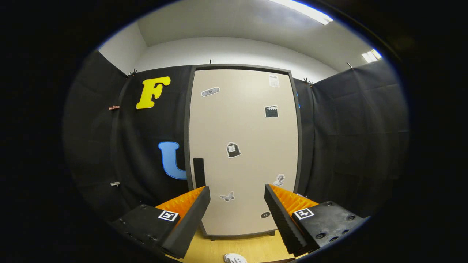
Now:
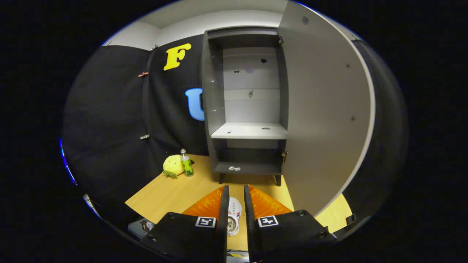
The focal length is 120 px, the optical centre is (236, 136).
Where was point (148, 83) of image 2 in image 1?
[117, 121]
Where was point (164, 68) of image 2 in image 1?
[137, 106]
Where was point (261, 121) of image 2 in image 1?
hidden
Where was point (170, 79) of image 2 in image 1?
[142, 123]
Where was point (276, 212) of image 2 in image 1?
on the gripper
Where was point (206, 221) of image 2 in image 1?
on the gripper
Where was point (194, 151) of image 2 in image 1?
hidden
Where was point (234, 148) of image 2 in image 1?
hidden
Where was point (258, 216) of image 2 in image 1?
on the gripper
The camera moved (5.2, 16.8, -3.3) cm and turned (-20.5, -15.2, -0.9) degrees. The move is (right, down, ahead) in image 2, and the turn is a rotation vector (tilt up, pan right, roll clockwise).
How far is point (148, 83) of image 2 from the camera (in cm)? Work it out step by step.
Same point in image 1: (117, 121)
Lens distortion: too large to triangulate
Depth by eye: about 73.9 cm
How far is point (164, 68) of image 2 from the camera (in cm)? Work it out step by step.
Same point in image 1: (137, 106)
Lens distortion: too large to triangulate
Depth by eye: about 73.1 cm
